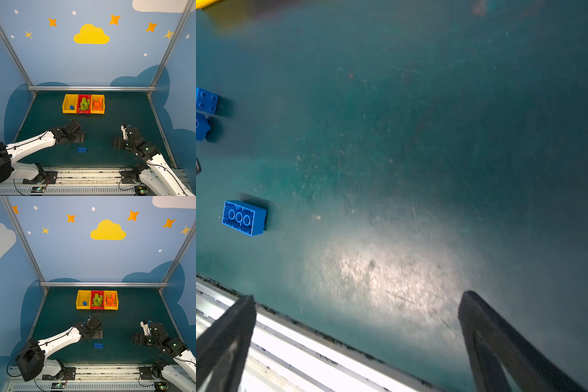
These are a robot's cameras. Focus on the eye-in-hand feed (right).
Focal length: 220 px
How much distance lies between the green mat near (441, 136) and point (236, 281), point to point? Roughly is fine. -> Roughly 34 centimetres
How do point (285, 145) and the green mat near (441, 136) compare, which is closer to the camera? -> The green mat near (441, 136)
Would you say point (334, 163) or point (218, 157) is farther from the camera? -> Point (218, 157)
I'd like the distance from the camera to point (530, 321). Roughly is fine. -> Roughly 20 centimetres
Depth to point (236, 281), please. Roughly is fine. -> Roughly 30 centimetres
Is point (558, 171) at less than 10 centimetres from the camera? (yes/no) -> No
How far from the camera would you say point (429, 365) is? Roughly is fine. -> Roughly 23 centimetres
